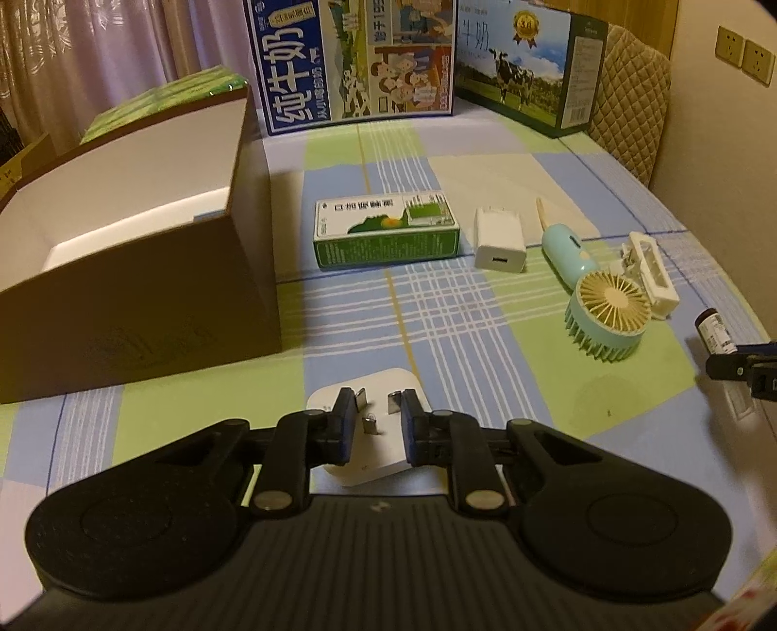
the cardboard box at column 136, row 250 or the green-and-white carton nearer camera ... cardboard box
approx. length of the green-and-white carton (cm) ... 11
